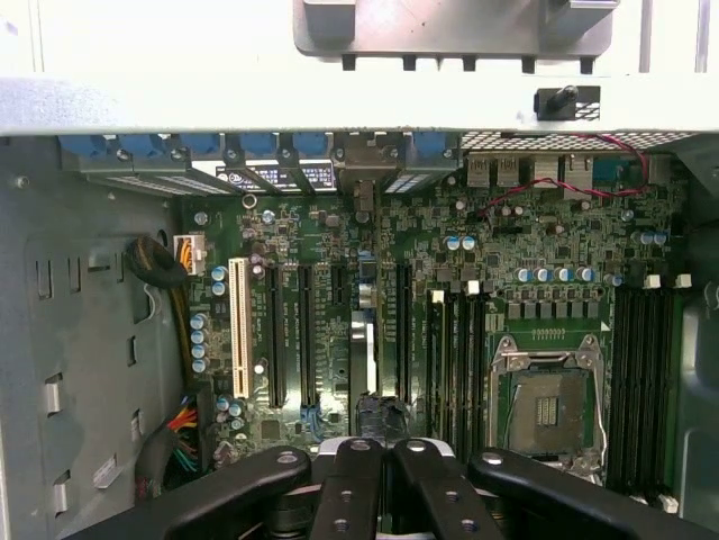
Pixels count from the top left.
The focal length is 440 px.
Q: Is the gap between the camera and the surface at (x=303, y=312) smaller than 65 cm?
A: Yep
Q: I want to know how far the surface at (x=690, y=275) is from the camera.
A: 27.0 cm
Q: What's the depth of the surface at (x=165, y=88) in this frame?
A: 12.3 cm
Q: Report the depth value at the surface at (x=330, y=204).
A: 27.7 cm
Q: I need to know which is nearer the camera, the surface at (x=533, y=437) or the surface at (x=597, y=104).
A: The surface at (x=597, y=104)
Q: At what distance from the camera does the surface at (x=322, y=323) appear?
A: 28.2 cm
